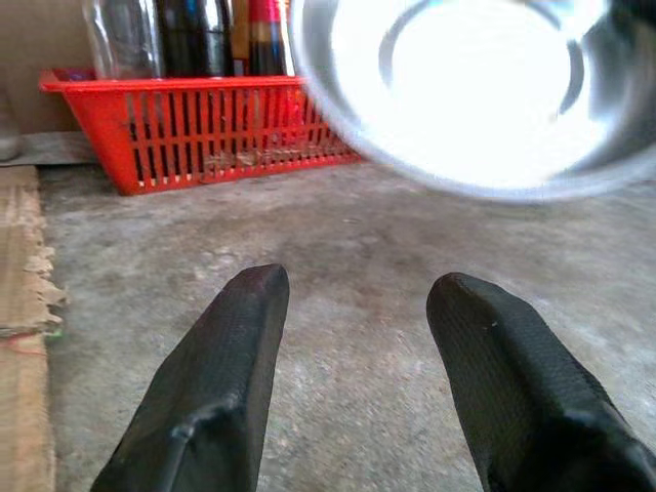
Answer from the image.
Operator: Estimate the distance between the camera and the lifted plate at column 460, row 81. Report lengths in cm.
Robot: 18.6 cm.
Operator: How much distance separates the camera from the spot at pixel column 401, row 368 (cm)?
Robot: 15.0 cm.
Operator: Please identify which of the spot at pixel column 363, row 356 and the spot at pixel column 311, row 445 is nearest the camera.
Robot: The spot at pixel column 311, row 445.
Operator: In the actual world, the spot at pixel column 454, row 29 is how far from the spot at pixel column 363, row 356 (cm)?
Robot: 15.1 cm.
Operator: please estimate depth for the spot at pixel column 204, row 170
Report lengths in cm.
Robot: 33.7 cm.
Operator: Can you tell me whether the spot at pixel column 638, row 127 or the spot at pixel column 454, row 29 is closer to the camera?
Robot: The spot at pixel column 638, row 127.
